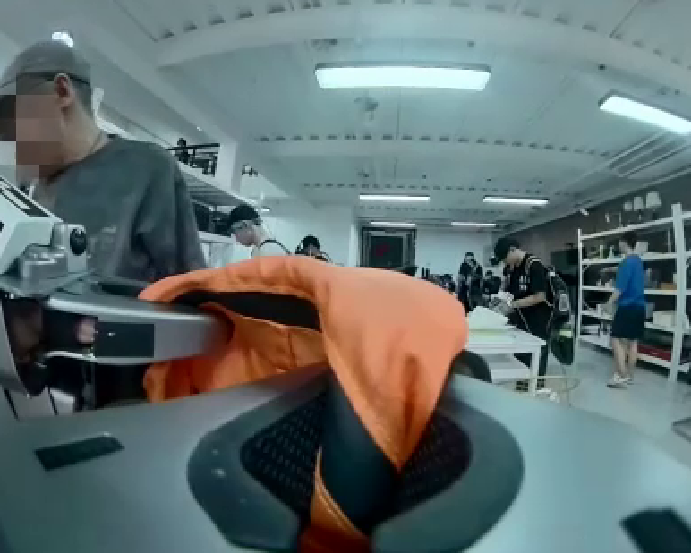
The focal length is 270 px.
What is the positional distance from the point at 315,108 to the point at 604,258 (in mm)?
4656

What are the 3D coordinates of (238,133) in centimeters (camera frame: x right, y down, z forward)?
(-138.5, -177.2, 299.2)

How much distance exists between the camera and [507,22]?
3.465 ft

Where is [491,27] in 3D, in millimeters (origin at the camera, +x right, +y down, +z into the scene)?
(906, -1511, 1091)

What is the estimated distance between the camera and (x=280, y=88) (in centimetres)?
219.3

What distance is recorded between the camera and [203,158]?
19.377 ft

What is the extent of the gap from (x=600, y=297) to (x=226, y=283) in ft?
17.469

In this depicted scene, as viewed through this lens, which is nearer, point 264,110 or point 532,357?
point 532,357

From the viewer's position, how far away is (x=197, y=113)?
2.273 m

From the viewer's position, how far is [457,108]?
227.4 cm

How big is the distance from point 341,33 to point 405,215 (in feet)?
13.395

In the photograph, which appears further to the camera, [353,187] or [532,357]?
[353,187]

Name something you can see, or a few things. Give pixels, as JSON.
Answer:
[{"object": "bag", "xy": [366, 326]}]

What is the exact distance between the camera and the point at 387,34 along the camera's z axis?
1.235 m

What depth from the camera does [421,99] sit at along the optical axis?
7.250 ft

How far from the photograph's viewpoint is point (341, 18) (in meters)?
1.224

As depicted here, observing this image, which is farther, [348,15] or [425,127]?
[425,127]

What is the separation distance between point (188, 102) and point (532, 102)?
11.234 feet
